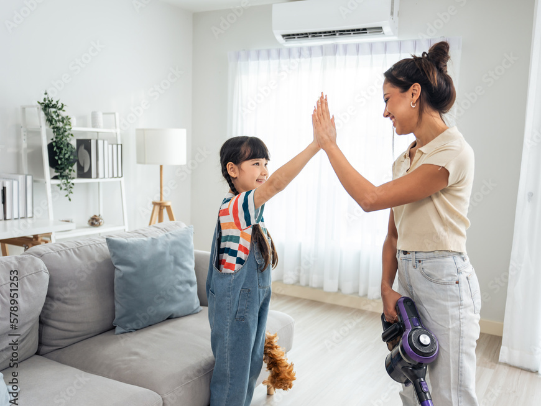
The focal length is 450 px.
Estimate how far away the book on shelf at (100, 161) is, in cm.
343.9
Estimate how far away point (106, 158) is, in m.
3.498
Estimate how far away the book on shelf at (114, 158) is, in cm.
360.4
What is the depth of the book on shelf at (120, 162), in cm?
365.4
